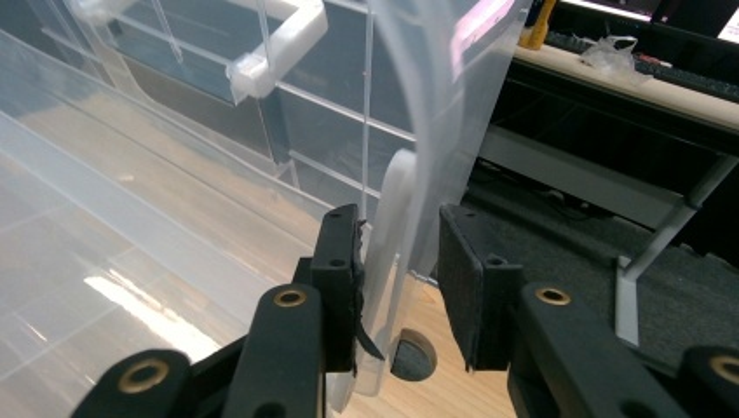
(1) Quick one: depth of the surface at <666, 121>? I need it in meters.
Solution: approx. 0.85m
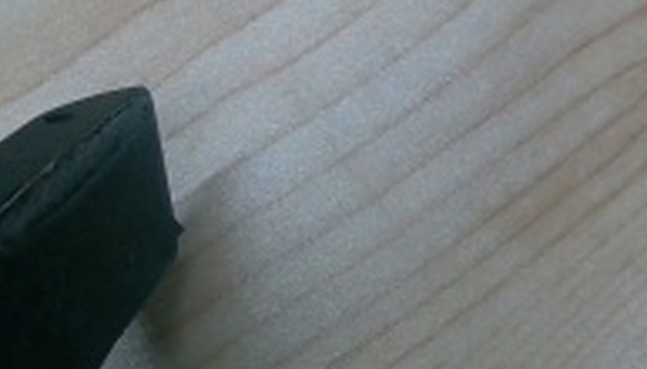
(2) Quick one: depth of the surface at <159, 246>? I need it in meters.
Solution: approx. 0.10m
